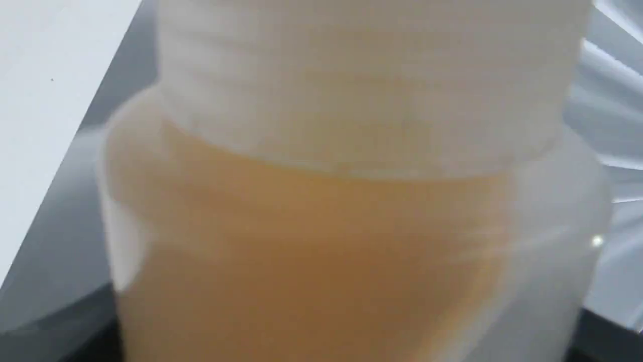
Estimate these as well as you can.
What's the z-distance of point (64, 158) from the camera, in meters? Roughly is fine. 0.43
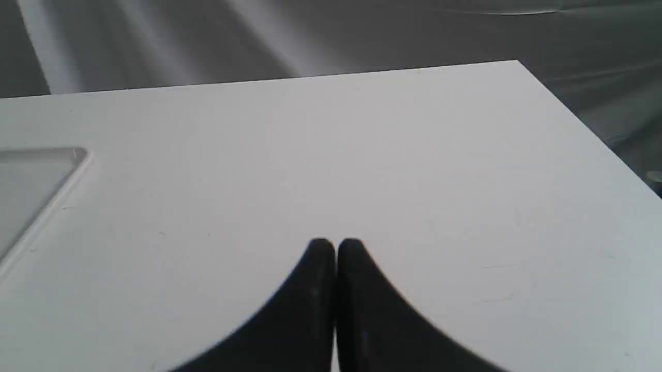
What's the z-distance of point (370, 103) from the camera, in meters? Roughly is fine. 0.62
